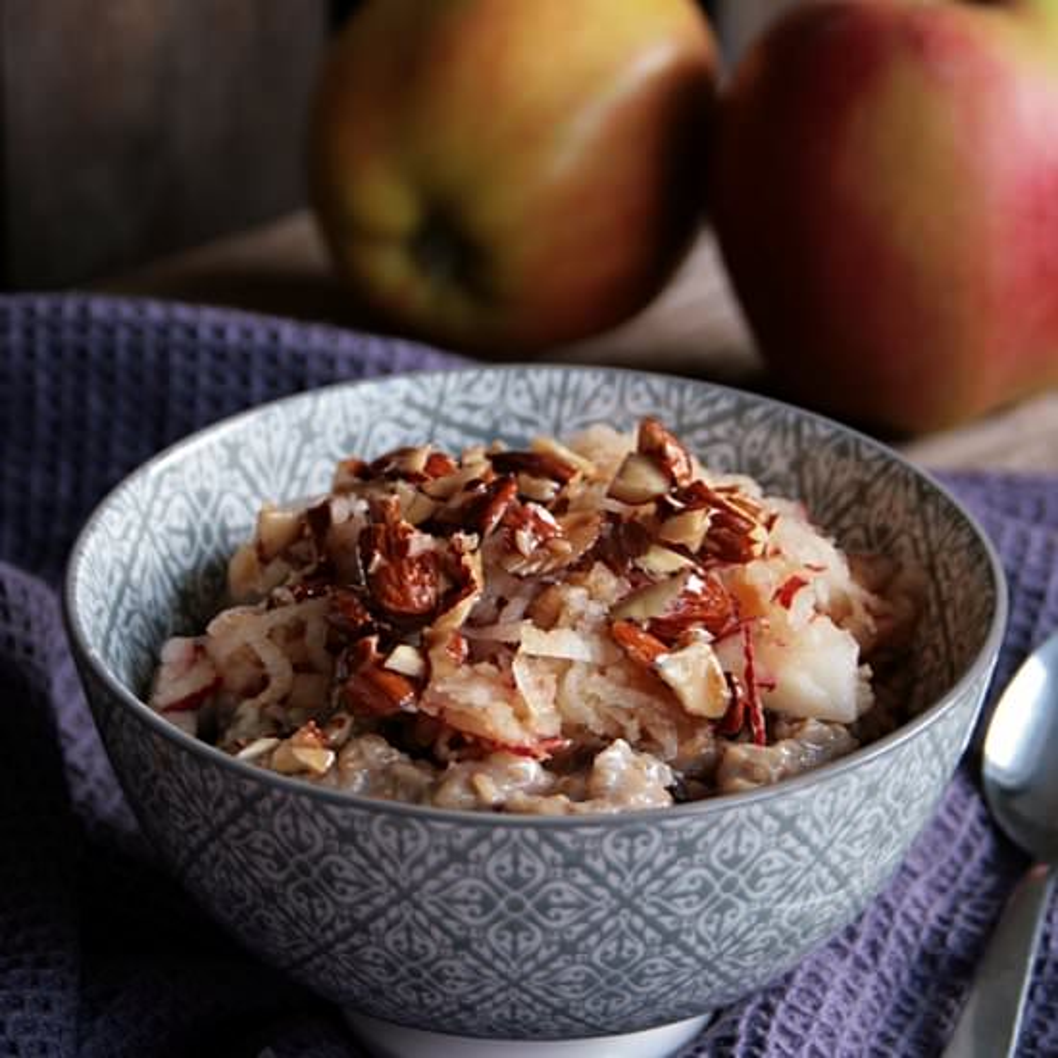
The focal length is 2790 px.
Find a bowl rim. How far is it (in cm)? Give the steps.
Pixel: (508, 816)
Edges: (62, 608), (1001, 639)
Span in the image = sqrt((1001 - 62)^2 + (639 - 608)^2) = 940 px
Physical span: about 13.5 cm
Distance = focal length * physical span / span in the image = 2790 * 13.5 / 940 = 40.1 cm
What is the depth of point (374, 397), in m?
0.509
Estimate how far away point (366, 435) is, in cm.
51.0
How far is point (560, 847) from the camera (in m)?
0.379
